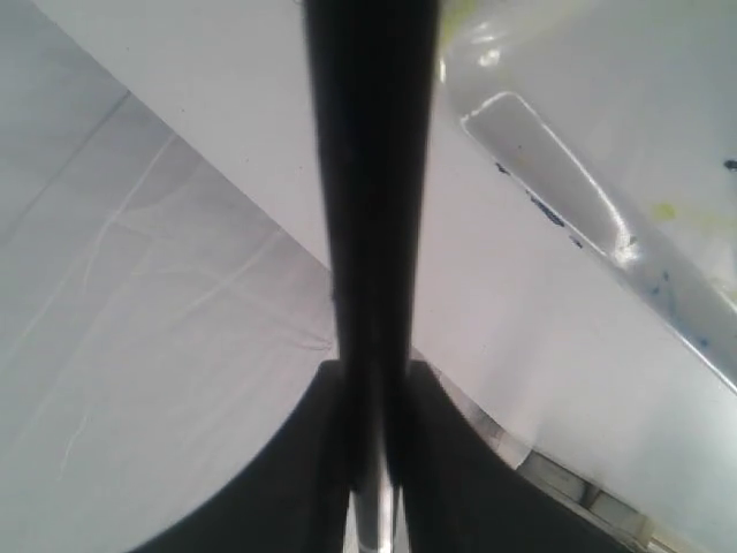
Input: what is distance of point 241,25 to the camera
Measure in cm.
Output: The z-distance from the camera to point 241,25 is 20.6 cm.
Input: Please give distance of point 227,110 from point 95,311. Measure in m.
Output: The vector from point 227,110 to point 95,311 has a length of 0.279 m.
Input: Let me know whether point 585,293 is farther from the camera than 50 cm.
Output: No
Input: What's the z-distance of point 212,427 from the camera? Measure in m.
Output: The distance from the camera to point 212,427 is 0.620 m.
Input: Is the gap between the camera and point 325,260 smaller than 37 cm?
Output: No
